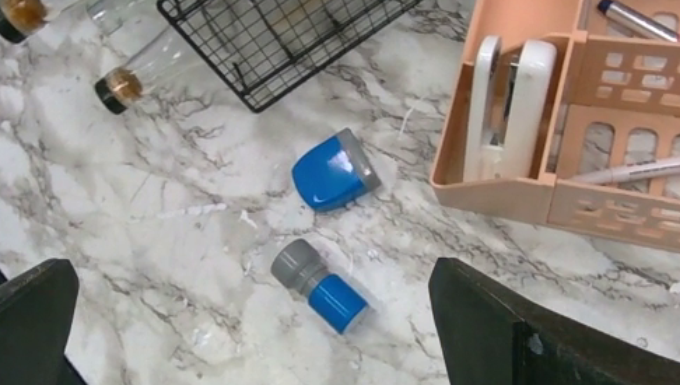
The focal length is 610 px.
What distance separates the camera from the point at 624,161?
389 millimetres

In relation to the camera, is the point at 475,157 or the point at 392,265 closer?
the point at 475,157

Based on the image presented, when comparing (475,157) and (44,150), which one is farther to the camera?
(44,150)

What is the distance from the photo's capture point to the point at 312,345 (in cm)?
40.7

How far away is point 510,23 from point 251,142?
0.20 metres

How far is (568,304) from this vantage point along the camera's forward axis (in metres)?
0.38

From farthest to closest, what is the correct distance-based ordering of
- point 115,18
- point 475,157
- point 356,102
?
point 115,18, point 356,102, point 475,157

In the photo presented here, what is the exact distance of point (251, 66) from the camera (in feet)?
1.38

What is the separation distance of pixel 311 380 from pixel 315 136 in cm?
17.2

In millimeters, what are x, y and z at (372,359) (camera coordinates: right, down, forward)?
(20, 107, 395)

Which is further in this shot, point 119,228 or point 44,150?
point 44,150

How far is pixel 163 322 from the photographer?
0.44 metres

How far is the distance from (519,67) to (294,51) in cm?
17.3

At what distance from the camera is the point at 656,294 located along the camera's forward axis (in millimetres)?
366

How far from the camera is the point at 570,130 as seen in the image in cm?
40.1

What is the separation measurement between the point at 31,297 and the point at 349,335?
30.5 cm

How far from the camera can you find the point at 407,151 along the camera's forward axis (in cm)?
42.9

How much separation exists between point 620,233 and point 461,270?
26.6cm

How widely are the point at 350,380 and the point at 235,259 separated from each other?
0.12m

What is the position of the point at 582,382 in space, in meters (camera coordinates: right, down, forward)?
(0.031, 0.025, 0.082)

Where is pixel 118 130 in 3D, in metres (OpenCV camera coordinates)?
(-0.189, -0.052, 0.499)

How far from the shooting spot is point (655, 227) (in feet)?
1.11

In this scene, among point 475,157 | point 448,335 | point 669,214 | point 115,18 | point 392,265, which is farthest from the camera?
point 115,18
